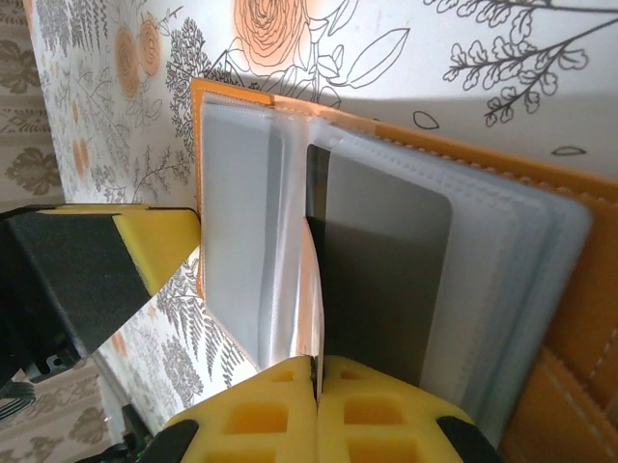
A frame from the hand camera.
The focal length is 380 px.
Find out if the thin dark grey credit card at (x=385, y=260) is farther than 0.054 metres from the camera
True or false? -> true
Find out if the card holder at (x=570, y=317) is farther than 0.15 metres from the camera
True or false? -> false
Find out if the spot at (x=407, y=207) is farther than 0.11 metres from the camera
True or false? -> false
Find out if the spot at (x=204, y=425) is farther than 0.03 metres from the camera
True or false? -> true
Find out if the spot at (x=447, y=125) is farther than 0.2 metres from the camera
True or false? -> false
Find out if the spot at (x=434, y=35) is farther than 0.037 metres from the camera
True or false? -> true
